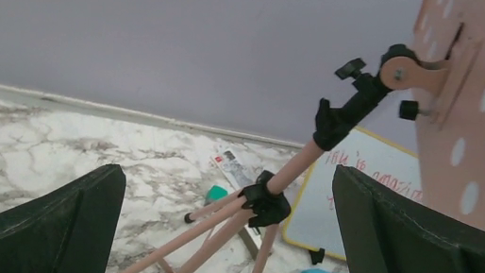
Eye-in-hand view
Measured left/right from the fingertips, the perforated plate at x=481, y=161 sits 13.5 cm to the right.
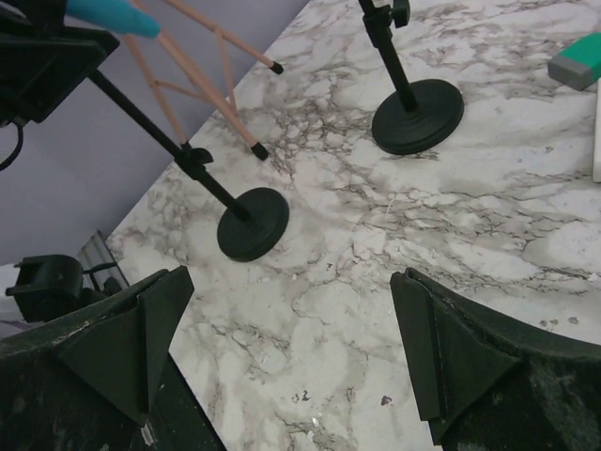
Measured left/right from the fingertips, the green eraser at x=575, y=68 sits 27.1 cm to the right.
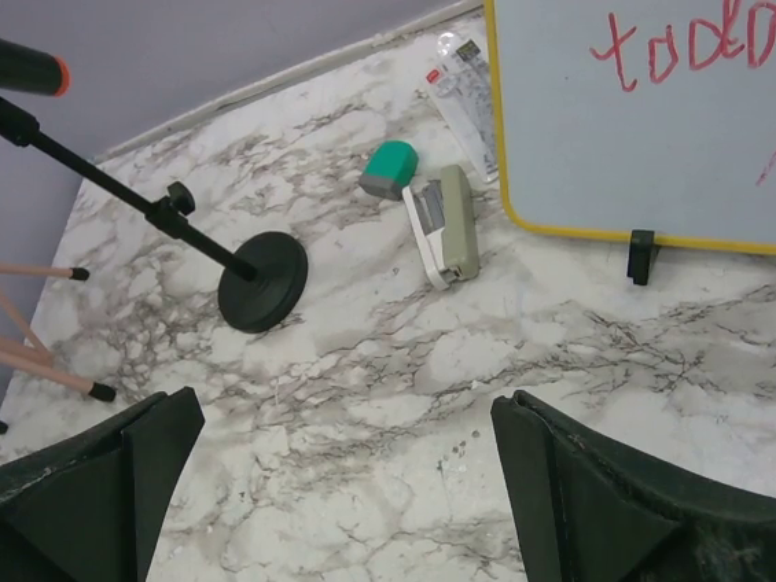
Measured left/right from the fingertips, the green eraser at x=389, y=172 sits 3.1 cm to the right.
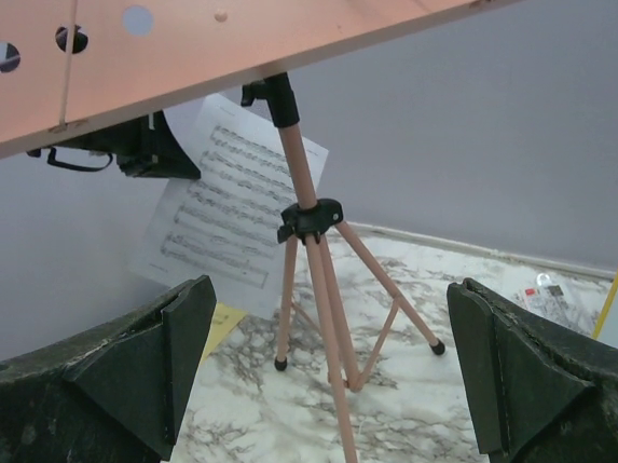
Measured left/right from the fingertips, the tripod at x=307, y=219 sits 3.3 cm to the left.
